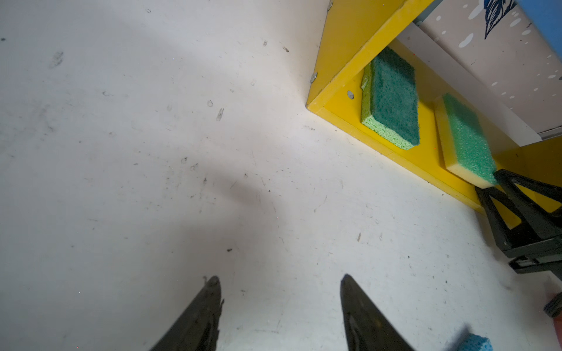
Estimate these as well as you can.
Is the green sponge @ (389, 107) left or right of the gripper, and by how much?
Right by 115 millimeters.
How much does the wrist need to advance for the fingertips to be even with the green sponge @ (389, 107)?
Around 150 millimeters.
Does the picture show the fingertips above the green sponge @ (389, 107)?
No.
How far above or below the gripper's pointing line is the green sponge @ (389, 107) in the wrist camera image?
Up by 51 millimeters.
